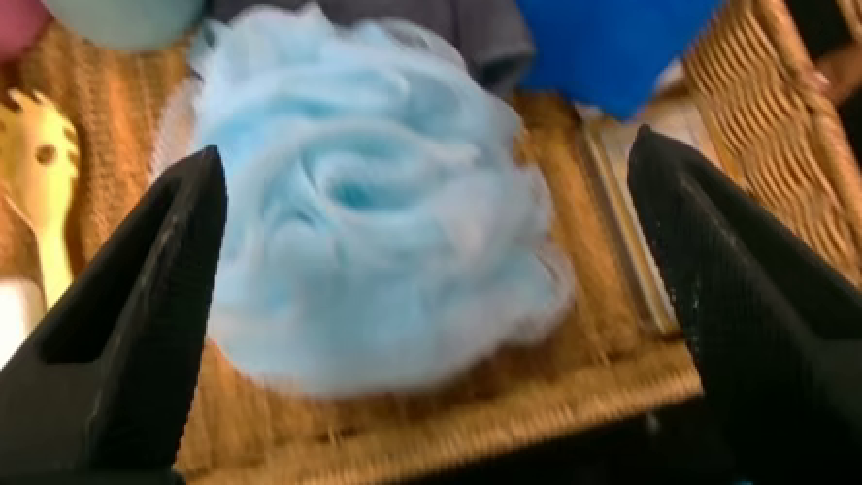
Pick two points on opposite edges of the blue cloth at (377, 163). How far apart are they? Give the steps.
True size ≈ 12.1 cm
Edges: (364, 23), (399, 390)
Apparent size = √((399 − 364)² + (390 − 23)²) = 369 px
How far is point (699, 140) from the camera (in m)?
0.292
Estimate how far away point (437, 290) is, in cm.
18.5
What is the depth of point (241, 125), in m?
0.189
